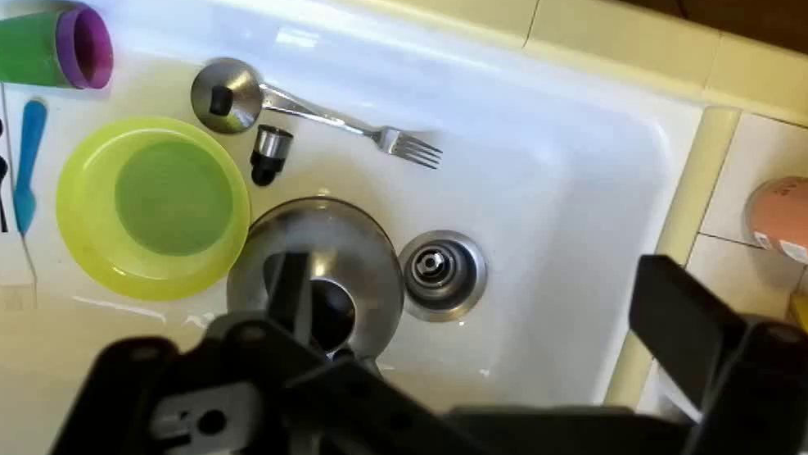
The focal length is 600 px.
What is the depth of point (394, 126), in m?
0.648
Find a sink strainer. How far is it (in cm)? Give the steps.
Pixel: (440, 258)
Edge pixels: (438, 231), (450, 320)
Size in the image = sqrt((450 - 438)**2 + (320 - 231)**2) = 90 px
Physical size ~ 10.9 cm
Depth = focal length * physical size / size in the image = 600 * 10.9 / 90 = 72.7 cm
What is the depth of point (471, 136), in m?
0.657
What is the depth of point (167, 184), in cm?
59.6
